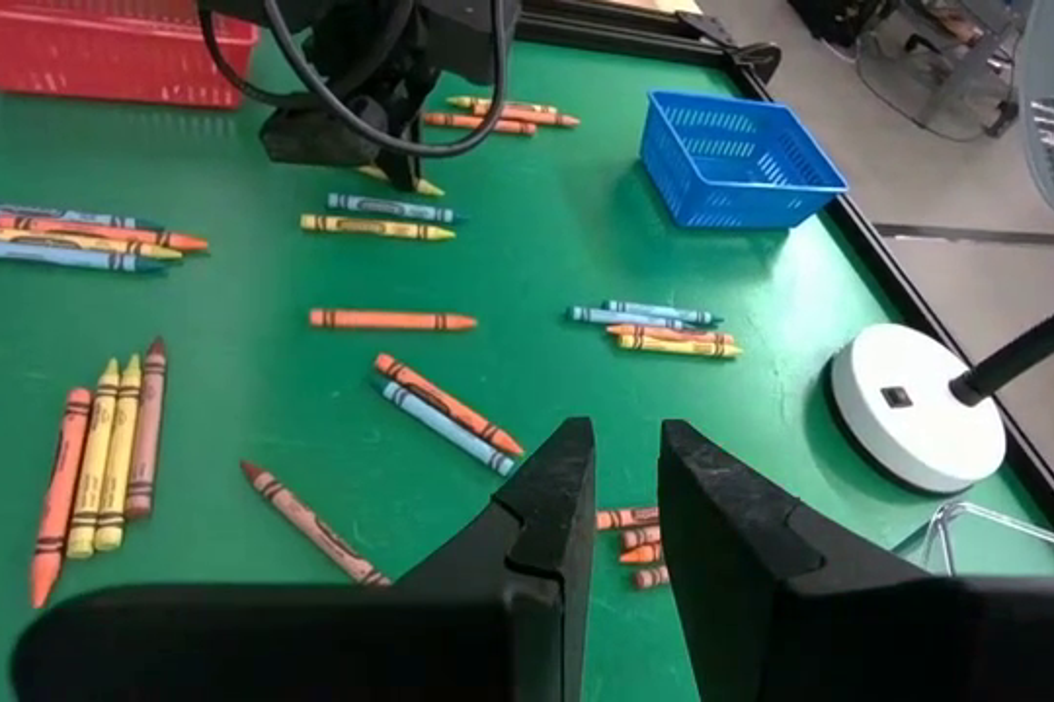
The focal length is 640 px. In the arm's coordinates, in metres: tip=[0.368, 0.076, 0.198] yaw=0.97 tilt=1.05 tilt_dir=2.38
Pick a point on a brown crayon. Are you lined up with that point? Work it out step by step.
Brown crayon: at (276, 494)
Spot straight below the gripper: (466, 682)
Error right in the picture ≈ -0.094 m
Error up in the picture ≈ 0.068 m
Picture right, in the arm's axes = (cos(yaw), sin(yaw)) = (cos(0.97), sin(0.97)) = (0.565, 0.825)
Picture up, in the arm's axes = (-sin(yaw), cos(yaw)) = (-0.825, 0.565)
Move = error right · picture right + error up · picture up = -0.094 · (0.565, 0.825) + 0.068 · (-0.825, 0.565) = (-0.109, -0.039) m
Target = tip + move = (0.368, 0.076) + (-0.109, -0.039) = (0.259, 0.037) m
Distance to move = √((-0.109)² + (-0.039)²) = 0.116 m
Lined up (within 0.02 m)? 0.116 ≥ 0.02, so no
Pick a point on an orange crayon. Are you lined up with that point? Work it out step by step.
Orange crayon: at (49, 543)
Spot straight below the gripper: (466, 682)
Error right in the picture ≈ -0.167 m
Error up in the picture ≈ 0.036 m
Picture right, in the arm's axes = (cos(yaw), sin(yaw)) = (cos(0.97), sin(0.97)) = (0.565, 0.825)
Picture up, in the arm's axes = (-sin(yaw), cos(yaw)) = (-0.825, 0.565)
Move = error right · picture right + error up · picture up = -0.167 · (0.565, 0.825) + 0.036 · (-0.825, 0.565) = (-0.124, -0.117) m
Target = tip + move = (0.368, 0.076) + (-0.124, -0.117) = (0.244, -0.041) m
Distance to move = √((-0.124)² + (-0.117)²) = 0.170 m
Lined up (within 0.02 m)? 0.170 ≥ 0.02, so no
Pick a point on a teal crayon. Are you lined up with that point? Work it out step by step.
Teal crayon: at (116, 264)
Spot straight below the gripper: (466, 682)
Error right in the picture ≈ -0.202 m
Error up in the picture ≈ 0.178 m
Picture right, in the arm's axes = (cos(yaw), sin(yaw)) = (cos(0.97), sin(0.97)) = (0.565, 0.825)
Picture up, in the arm's axes = (-sin(yaw), cos(yaw)) = (-0.825, 0.565)
Move = error right · picture right + error up · picture up = -0.202 · (0.565, 0.825) + 0.178 · (-0.825, 0.565) = (-0.261, -0.066) m
Target = tip + move = (0.368, 0.076) + (-0.261, -0.066) = (0.107, 0.010) m
Distance to move = √((-0.261)² + (-0.066)²) = 0.269 m
Lined up (within 0.02 m)? 0.269 ≥ 0.02, so no
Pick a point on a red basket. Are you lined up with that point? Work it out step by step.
Red basket: at (106, 49)
Spot straight below the gripper: (466, 682)
Error right in the picture ≈ -0.249 m
Error up in the picture ≈ 0.301 m
Picture right, in the arm's axes = (cos(yaw), sin(yaw)) = (cos(0.97), sin(0.97)) = (0.565, 0.825)
Picture up, in the arm's axes = (-sin(yaw), cos(yaw)) = (-0.825, 0.565)
Move = error right · picture right + error up · picture up = -0.249 · (0.565, 0.825) + 0.301 · (-0.825, 0.565) = (-0.389, -0.035) m
Target = tip + move = (0.368, 0.076) + (-0.389, -0.035) = (-0.021, 0.041) m
Distance to move = √((-0.389)² + (-0.035)²) = 0.391 m
Lined up (within 0.02 m)? 0.391 ≥ 0.02, so no
